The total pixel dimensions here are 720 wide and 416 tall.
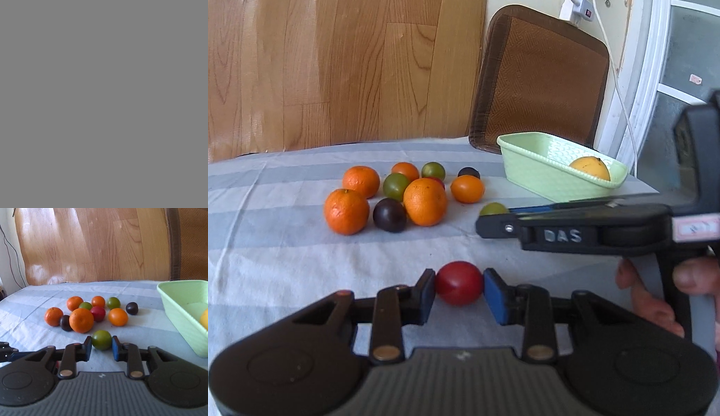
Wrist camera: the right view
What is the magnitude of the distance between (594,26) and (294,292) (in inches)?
29.88

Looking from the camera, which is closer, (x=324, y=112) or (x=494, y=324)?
(x=494, y=324)

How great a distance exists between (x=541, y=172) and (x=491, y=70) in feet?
0.880

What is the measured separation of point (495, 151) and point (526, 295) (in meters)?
0.413

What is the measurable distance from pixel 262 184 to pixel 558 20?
606 mm

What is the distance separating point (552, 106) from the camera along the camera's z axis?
1.792 feet

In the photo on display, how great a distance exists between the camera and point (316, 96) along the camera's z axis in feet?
1.197

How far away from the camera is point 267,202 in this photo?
0.217 metres

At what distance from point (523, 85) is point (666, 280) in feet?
1.577

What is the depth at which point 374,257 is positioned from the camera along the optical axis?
0.608 ft

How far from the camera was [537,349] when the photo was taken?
0.199 feet

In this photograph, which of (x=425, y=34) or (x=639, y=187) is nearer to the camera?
(x=425, y=34)

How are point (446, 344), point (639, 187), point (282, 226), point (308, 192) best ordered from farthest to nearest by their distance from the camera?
point (639, 187) > point (308, 192) > point (282, 226) > point (446, 344)

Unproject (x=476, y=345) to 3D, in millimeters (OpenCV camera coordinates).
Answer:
(7, 79, 137)

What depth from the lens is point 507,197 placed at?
305 mm

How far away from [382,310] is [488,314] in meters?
0.094

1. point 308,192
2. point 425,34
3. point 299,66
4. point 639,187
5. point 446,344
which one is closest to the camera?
point 446,344

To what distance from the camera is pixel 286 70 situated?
31.9 centimetres

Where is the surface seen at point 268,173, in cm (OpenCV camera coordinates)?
(-26.0, -4.8, 27.5)

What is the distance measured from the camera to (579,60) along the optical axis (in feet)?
1.631

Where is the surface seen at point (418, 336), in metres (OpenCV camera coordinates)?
(-0.026, 0.074, 0.135)

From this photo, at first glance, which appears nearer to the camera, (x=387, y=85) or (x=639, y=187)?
(x=387, y=85)

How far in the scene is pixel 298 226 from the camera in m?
0.196
